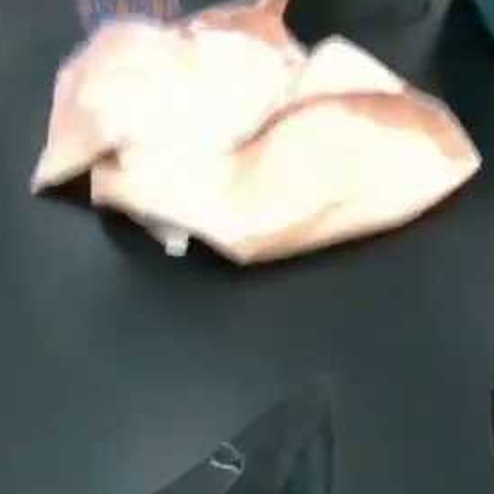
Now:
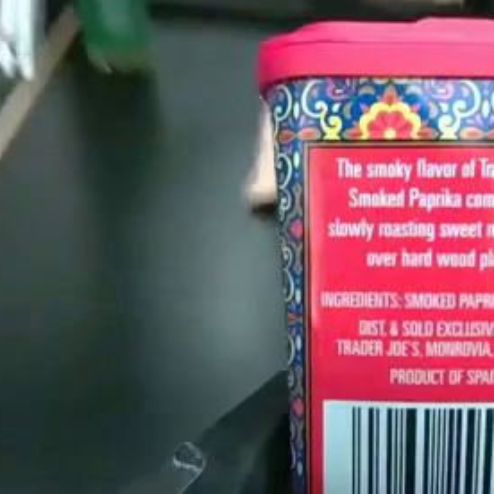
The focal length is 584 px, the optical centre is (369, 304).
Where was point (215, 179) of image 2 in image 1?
[2, 168]
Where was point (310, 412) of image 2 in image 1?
moved
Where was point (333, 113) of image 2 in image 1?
out of view
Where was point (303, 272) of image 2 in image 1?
moved
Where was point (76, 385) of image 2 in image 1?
out of view
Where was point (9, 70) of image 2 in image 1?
out of view
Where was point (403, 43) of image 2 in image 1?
moved
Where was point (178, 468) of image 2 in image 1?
on the gripper
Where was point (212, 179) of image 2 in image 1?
out of view
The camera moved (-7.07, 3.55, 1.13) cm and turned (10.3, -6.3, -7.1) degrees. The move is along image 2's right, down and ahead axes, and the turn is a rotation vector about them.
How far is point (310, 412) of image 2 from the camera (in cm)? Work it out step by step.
In image 1: it moved, so can't triangulate
Depth by eye: about 7.4 cm
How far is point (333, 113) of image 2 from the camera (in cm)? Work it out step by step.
In image 1: out of view, so can't triangulate
Depth by eye: about 6.9 cm
